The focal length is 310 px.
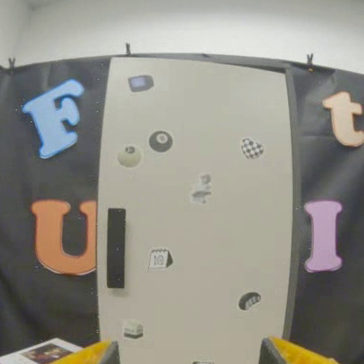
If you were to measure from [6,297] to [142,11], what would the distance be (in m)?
1.669

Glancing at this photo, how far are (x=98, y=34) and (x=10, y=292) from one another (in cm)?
141.6

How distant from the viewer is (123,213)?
1.518ft

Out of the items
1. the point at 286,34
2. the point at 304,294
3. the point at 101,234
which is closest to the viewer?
the point at 101,234

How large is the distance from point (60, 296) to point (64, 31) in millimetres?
1484

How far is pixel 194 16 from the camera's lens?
1.363 m

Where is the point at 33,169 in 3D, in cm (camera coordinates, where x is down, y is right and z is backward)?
(-7.5, -57.0, -111.1)

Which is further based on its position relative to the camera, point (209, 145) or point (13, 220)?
point (13, 220)

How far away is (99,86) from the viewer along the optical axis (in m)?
1.178

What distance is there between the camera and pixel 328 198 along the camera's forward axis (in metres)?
1.099

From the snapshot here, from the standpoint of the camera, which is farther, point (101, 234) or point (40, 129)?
point (40, 129)

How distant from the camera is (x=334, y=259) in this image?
1050mm

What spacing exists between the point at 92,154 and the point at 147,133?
67.1 cm

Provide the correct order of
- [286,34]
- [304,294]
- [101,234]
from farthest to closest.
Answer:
[286,34] → [304,294] → [101,234]

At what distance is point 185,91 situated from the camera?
0.527m

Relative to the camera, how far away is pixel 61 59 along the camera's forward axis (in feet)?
4.383

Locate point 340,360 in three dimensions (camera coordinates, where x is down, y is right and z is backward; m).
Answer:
(0.832, 0.692, -0.979)

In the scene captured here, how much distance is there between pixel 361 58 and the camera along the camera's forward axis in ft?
4.032

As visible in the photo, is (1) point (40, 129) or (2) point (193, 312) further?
(1) point (40, 129)

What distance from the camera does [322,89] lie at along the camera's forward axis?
1.178 meters

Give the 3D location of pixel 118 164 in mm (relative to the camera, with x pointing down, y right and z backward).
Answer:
(-33, -98, -482)

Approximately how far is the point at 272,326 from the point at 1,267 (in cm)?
102.2

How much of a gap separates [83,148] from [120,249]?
774 mm
